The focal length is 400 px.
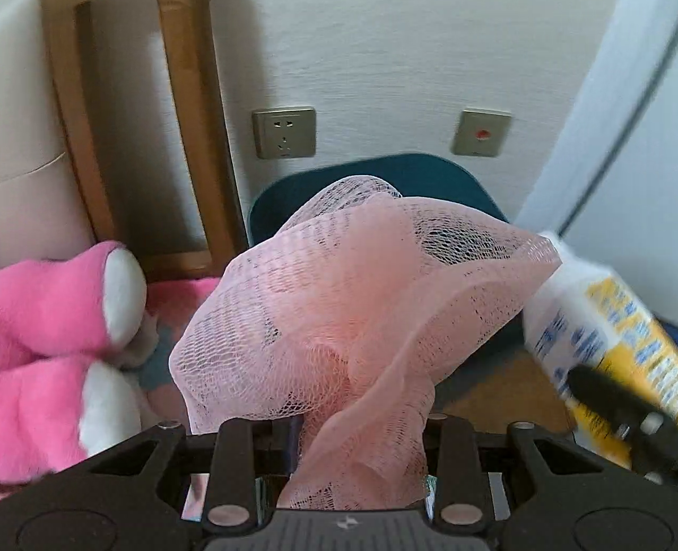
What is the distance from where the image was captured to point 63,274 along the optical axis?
44.2 cm

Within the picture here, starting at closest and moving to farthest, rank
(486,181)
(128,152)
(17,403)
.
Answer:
(17,403)
(128,152)
(486,181)

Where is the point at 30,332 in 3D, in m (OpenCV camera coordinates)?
(-0.395, 0.064, 0.389)

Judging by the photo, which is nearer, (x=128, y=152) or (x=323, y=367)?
(x=323, y=367)

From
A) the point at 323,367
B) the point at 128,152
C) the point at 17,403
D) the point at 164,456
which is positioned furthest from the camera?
the point at 128,152

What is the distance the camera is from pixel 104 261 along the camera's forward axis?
1.519 feet

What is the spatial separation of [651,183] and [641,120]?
9.3cm

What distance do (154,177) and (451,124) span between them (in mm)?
405

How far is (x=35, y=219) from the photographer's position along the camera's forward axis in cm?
43.3

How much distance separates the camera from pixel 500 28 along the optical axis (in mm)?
379

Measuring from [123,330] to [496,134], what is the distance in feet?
1.869

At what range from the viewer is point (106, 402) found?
348 mm

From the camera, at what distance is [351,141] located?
1.730 feet

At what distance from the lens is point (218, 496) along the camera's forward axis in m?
0.063

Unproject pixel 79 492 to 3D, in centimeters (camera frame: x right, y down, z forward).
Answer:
(-5.0, 4.0, 5.5)

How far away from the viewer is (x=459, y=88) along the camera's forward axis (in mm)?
454

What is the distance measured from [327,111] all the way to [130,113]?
0.247 m

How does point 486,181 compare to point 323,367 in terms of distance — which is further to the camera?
point 486,181

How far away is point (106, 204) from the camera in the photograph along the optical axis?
462mm

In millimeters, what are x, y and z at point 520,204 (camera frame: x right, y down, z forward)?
(315, -127, 633)

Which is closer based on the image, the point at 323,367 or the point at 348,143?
the point at 323,367

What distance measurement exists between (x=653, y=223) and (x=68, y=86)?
2.458 feet

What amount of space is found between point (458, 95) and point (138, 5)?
39.4 cm
